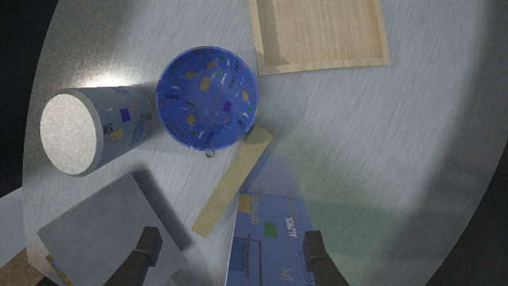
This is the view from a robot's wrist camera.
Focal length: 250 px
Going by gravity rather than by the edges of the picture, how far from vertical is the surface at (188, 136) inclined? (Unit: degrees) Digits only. 14
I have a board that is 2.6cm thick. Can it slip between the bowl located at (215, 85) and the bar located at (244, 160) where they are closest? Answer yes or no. no
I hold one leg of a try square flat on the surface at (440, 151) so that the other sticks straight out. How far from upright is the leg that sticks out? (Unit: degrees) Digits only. 0
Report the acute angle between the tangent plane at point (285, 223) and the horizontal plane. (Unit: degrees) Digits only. 90
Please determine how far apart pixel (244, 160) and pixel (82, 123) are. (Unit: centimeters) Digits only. 16.3
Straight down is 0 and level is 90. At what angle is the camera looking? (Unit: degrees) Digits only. 13
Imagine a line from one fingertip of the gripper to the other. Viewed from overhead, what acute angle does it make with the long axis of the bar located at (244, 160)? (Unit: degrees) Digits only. 59
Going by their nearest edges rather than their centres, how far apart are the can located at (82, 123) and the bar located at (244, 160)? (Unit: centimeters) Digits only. 9.6
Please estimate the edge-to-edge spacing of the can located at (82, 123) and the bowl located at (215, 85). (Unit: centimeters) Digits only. 2.5
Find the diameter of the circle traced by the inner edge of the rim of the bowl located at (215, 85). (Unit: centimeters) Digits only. 9.0
